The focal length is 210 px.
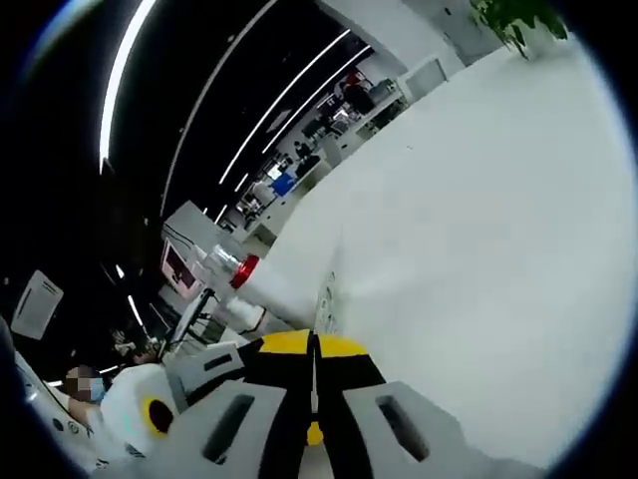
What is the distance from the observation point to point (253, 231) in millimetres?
3678

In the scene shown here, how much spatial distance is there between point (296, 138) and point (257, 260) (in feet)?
17.914

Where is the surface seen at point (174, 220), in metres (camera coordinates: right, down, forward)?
(-3.040, -0.433, 3.796)

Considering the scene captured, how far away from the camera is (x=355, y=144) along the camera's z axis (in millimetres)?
2119

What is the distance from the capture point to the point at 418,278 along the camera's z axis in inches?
7.36

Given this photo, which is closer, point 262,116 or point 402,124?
point 402,124

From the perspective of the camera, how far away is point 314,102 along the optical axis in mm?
4377

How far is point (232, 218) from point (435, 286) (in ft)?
18.943

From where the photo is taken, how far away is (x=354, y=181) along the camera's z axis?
0.611m

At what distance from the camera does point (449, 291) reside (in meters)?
0.148

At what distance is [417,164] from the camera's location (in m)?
0.353

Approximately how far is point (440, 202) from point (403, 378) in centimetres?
20.8

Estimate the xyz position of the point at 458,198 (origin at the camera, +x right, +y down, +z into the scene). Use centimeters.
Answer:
(16.9, -5.0, 20.7)

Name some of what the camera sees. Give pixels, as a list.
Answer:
- plant (513, 25)

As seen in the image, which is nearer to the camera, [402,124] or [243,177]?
[402,124]

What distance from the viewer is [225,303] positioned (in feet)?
0.668

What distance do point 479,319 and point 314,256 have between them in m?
0.360

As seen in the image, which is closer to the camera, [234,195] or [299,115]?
[299,115]
